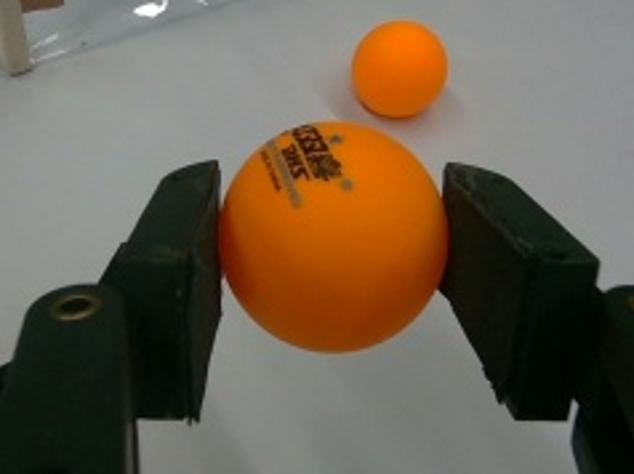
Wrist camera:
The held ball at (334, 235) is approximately 3.1 cm in width.
